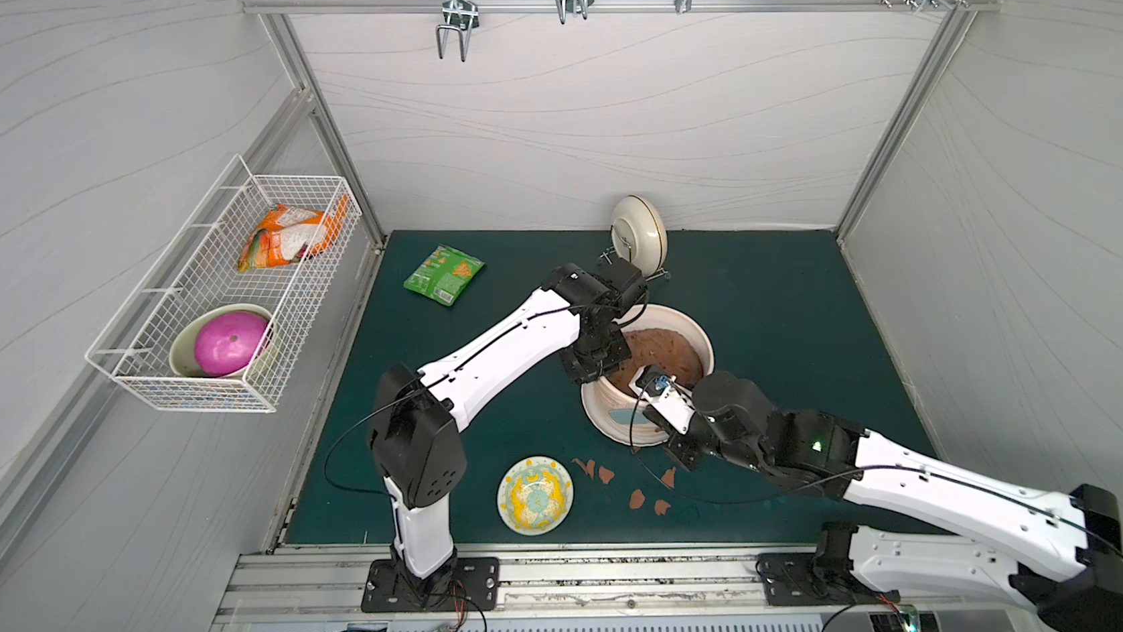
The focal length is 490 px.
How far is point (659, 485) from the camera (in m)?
0.849
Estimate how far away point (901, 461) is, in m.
0.482
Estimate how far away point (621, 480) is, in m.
0.859
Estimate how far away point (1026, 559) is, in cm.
44.1
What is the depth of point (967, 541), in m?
0.540
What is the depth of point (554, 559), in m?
0.785
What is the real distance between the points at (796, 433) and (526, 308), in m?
0.326
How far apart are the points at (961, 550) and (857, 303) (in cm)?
65.8
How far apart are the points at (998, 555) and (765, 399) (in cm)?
28.0
